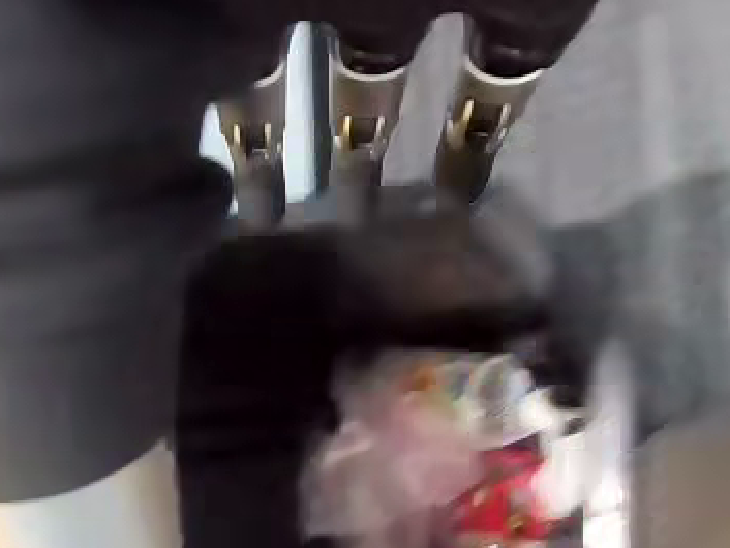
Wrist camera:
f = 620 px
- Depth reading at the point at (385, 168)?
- about 698 mm
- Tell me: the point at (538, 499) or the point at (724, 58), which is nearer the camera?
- the point at (538, 499)
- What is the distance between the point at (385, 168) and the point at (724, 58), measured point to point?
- about 288 mm
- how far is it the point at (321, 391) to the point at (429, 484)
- about 106 mm
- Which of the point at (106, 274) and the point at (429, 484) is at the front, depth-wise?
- the point at (106, 274)
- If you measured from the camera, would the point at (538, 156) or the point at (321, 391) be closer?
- the point at (321, 391)
